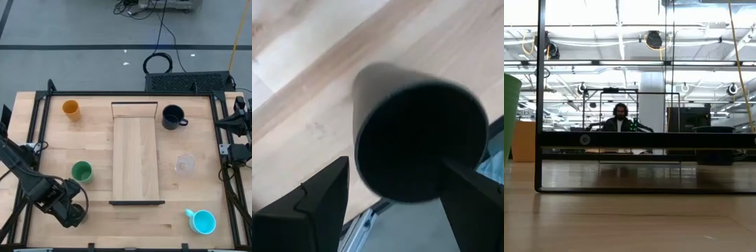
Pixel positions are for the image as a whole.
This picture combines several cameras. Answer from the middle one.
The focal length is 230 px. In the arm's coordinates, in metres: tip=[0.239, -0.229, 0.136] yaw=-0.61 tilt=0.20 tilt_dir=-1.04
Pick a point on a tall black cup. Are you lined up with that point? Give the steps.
Tall black cup: at (416, 136)
Spot straight below the gripper: (358, 90)
Gap right in the picture ~ 0.039 m
Gap up in the picture ~ -0.021 m
Picture right, in the arm's axes = (cos(yaw), sin(yaw)) = (cos(-0.61), sin(-0.61)) = (0.820, -0.573)
Picture up, in the arm's axes = (-sin(yaw), cos(yaw)) = (0.573, 0.820)
Move = gap right * picture right + gap up * picture up = 0.039 * (0.820, -0.573) + (-0.021) * (0.573, 0.820) = (0.020, -0.040) m
Goal = tip + move = (0.239, -0.229) + (0.020, -0.040) = (0.259, -0.269) m
Length of the move = sqrt(0.020**2 + (-0.040)**2) = 0.045 m
Lined up (within 0.02 m)? 0.045 >= 0.02, so no
